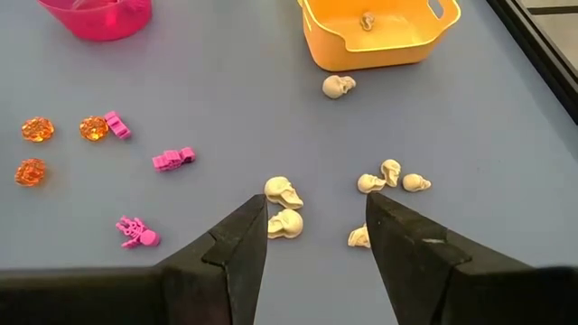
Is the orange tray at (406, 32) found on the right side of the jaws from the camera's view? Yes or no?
Yes

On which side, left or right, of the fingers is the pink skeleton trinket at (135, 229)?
Left, that's it.

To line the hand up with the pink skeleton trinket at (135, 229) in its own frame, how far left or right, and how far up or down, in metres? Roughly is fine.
Shift 0.13 metres to the left and 0.07 metres down.

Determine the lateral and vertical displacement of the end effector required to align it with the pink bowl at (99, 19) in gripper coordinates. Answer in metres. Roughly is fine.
The in-plane displacement from the gripper axis to the pink bowl at (99, 19) amounts to 0.21 metres to the left and 0.09 metres up.

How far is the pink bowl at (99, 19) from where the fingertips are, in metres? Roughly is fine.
0.33 metres, roughly.

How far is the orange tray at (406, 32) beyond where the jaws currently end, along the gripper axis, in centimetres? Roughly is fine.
Approximately 30 centimetres.

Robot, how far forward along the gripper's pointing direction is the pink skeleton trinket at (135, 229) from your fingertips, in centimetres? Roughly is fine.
Around 9 centimetres to go.

